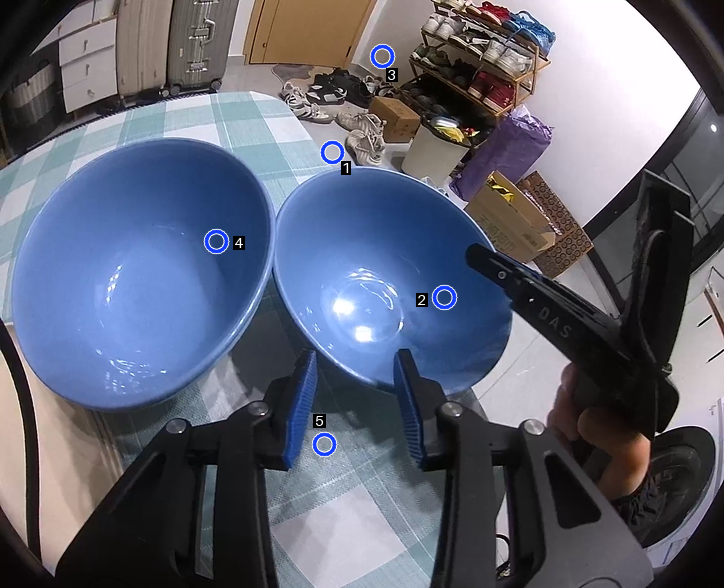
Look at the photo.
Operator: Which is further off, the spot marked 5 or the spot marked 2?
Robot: the spot marked 2
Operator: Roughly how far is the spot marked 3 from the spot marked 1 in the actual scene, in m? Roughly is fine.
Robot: 1.44 m
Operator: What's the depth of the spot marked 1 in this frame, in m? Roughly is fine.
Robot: 1.11 m
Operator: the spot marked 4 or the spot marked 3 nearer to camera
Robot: the spot marked 4
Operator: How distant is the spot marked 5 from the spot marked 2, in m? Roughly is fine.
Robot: 0.14 m
